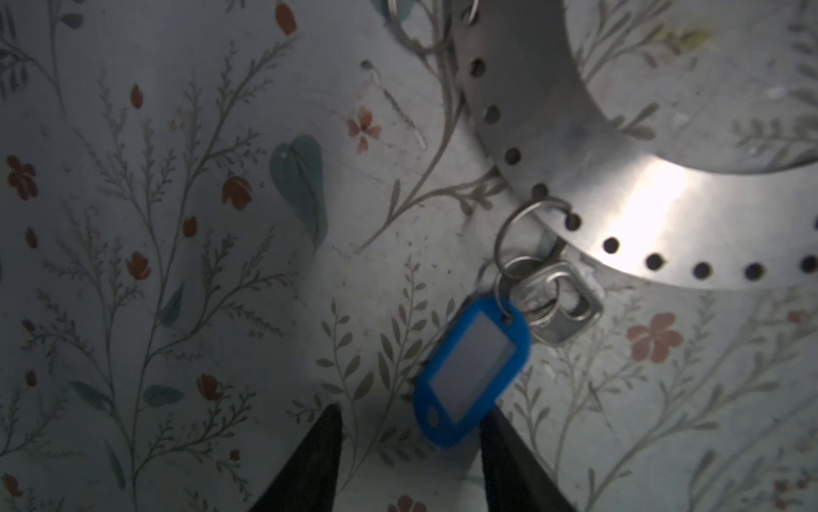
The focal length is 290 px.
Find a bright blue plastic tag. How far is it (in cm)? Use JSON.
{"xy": [481, 358], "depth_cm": 8.4}
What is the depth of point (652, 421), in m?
0.09
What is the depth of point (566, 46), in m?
0.07
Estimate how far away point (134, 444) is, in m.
0.14
